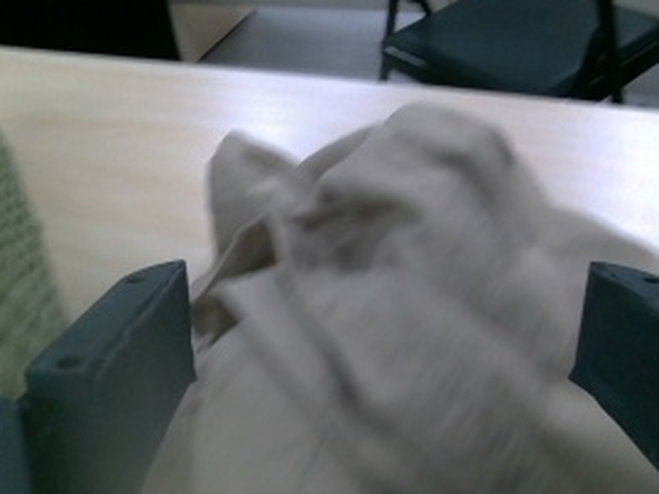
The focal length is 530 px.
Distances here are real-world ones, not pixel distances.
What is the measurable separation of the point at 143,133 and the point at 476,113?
25.2cm

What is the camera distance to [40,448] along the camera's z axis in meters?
0.063

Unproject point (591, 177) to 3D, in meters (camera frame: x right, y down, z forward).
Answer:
(0.159, -0.042, 0.320)

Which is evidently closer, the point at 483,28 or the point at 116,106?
the point at 116,106

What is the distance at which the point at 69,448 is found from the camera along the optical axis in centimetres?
6.3

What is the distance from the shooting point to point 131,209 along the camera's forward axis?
13.84 inches

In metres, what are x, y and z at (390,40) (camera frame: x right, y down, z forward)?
(0.116, -0.390, 1.009)

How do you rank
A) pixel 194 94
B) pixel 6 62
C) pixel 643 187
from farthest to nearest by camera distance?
pixel 6 62 > pixel 194 94 > pixel 643 187

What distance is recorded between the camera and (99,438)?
64 mm

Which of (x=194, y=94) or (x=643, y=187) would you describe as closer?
(x=643, y=187)

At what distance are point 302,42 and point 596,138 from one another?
184.1 centimetres

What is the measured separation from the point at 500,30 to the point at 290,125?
709 millimetres

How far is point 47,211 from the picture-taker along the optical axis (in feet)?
1.186

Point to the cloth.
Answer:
(395,333)

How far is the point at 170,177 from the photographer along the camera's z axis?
0.371m

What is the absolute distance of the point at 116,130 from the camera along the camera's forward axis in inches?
16.68

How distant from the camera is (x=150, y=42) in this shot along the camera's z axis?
140.7 centimetres
